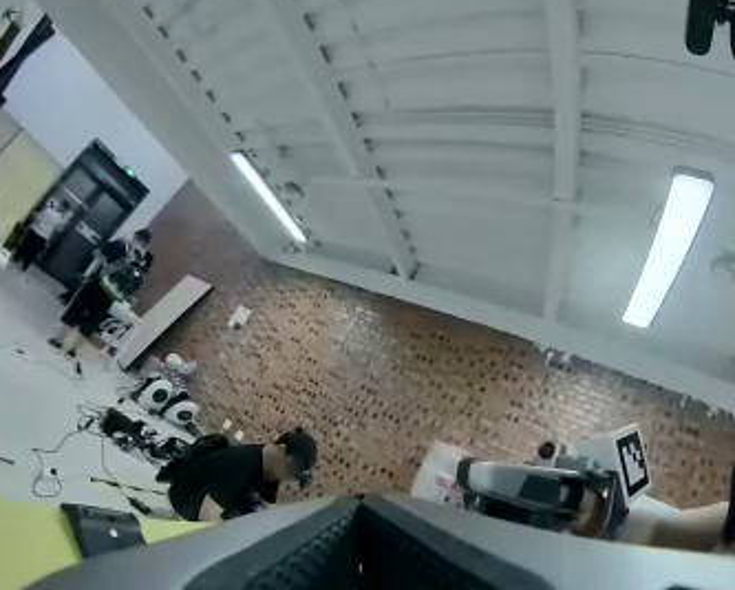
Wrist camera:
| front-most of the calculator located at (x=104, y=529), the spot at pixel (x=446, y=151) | the calculator located at (x=104, y=529) |
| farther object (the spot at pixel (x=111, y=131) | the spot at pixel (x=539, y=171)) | the spot at pixel (x=111, y=131) |
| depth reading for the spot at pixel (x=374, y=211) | 286 centimetres |
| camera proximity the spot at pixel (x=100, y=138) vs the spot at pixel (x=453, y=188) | the spot at pixel (x=453, y=188) |
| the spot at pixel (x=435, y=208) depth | 273 centimetres |
